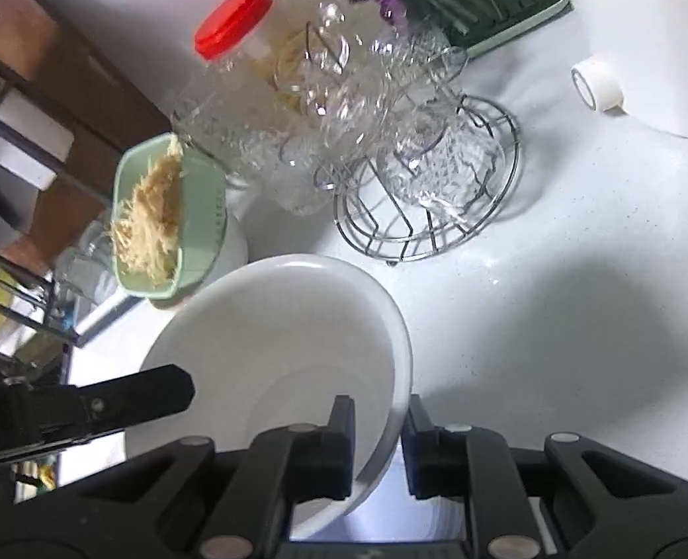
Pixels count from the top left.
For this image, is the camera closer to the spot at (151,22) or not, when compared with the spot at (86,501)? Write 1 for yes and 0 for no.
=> 0
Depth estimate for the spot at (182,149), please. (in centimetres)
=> 36.8
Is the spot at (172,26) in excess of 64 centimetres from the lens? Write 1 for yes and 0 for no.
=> 0
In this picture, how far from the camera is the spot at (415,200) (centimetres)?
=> 30.7
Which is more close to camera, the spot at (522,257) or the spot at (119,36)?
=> spot at (522,257)
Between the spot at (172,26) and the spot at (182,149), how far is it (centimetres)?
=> 21.1
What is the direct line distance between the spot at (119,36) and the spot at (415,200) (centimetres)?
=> 40.8
